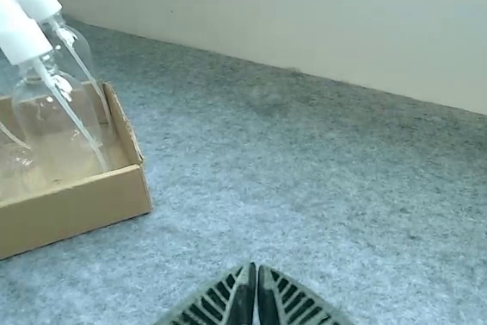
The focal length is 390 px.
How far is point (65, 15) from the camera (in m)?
0.606
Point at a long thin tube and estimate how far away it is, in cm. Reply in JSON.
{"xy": [37, 63], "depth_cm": 21.0}
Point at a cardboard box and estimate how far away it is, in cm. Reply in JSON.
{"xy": [67, 210], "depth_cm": 24.3}
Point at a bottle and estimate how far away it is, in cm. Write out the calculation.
Pixel: (54, 113)
Edges: (12, 98), (67, 74)
Size in pixels = √((67 - 12)² + (98 - 74)²) = 60 px
Real size ≈ 3.4 cm
Distance from the camera = focal length × real size / size in pixels = 390 × 3.4 / 60 = 22.1 cm
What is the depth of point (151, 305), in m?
0.220
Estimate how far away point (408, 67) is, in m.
0.408
